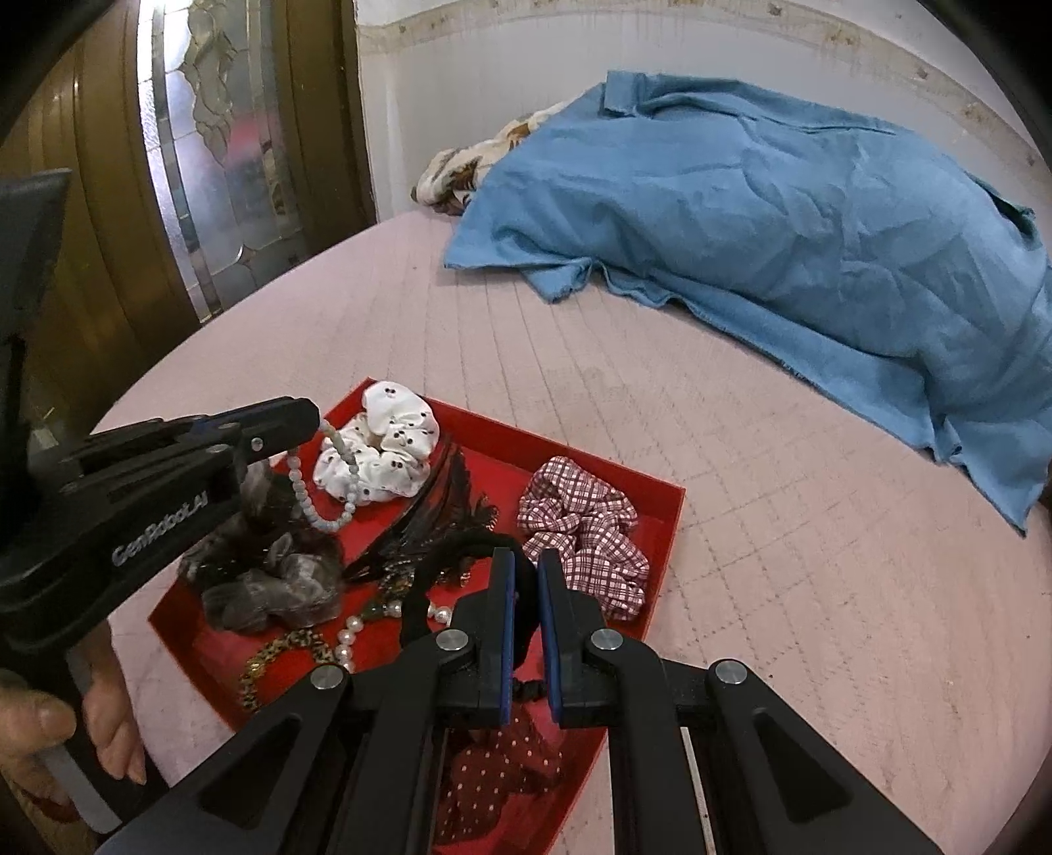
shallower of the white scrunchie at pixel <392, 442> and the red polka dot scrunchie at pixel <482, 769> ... red polka dot scrunchie
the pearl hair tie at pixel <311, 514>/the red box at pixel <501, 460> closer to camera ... pearl hair tie
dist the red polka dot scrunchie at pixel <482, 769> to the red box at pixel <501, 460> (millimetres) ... 193
